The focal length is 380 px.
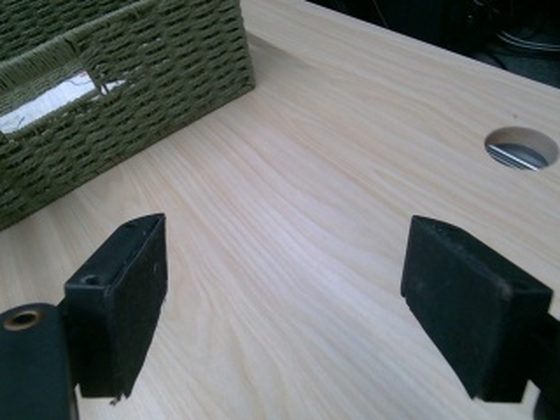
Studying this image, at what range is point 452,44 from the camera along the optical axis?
4.634 feet

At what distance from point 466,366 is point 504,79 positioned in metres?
0.368

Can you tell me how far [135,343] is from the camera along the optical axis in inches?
2.96

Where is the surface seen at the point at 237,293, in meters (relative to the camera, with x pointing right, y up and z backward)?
(-0.030, -0.056, -0.257)

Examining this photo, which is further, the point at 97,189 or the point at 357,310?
the point at 97,189

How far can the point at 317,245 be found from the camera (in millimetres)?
274

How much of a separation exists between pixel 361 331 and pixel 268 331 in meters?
0.056

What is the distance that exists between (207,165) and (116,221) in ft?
0.305

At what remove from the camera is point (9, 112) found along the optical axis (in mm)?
436

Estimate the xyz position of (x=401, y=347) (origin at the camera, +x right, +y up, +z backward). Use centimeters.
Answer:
(6.9, -7.9, -22.5)

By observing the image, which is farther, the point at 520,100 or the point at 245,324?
the point at 520,100

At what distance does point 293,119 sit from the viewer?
367 mm

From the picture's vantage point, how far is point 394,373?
21.7cm

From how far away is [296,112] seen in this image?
0.373 meters

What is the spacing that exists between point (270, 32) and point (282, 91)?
0.458ft

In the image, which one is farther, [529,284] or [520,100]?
[520,100]

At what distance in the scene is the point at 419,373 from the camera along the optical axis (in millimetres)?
215

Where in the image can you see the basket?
(9, 132)
